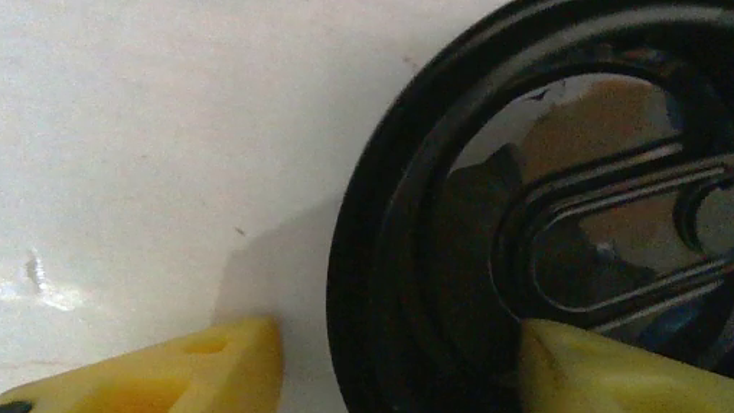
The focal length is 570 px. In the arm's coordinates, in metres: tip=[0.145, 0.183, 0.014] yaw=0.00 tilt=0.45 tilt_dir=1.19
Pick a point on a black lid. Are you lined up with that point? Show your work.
Black lid: pixel (423, 231)
Spot straight below the gripper: (400, 347)
Error right in the picture ~ 0.003 m
Error up in the picture ~ 0.020 m
Picture right, in the arm's axes = (cos(yaw), sin(yaw)) = (cos(0.00), sin(0.00)) = (1.000, 0.000)
Picture up, in the arm's axes = (-sin(yaw), cos(yaw)) = (0.000, 1.000)
Move = error right * picture right + error up * picture up = 0.003 * (1.000, 0.000) + 0.020 * (0.000, 1.000) = (0.003, 0.020) m
New position = tip + move = (0.145, 0.183) + (0.003, 0.020) = (0.148, 0.203) m
Length of the move = sqrt(0.003**2 + 0.020**2) = 0.02022 m
Lined up (within 0.02 m)? 0.02022 >= 0.02, so no
